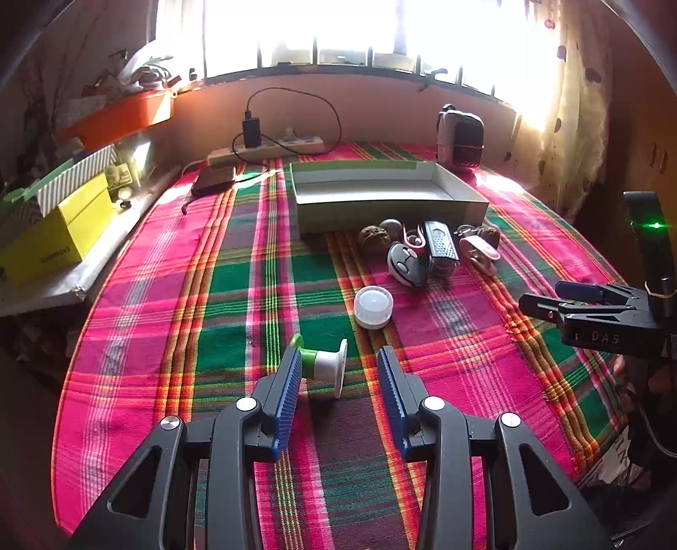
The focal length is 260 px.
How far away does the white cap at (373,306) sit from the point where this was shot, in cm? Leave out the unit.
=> 17.6
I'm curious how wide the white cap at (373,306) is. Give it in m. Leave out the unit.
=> 0.027
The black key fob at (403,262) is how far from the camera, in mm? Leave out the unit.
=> 208
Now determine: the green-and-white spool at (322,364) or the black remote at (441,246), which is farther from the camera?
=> black remote
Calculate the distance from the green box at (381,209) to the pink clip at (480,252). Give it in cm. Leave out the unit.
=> 11.2
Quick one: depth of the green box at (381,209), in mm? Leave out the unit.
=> 264
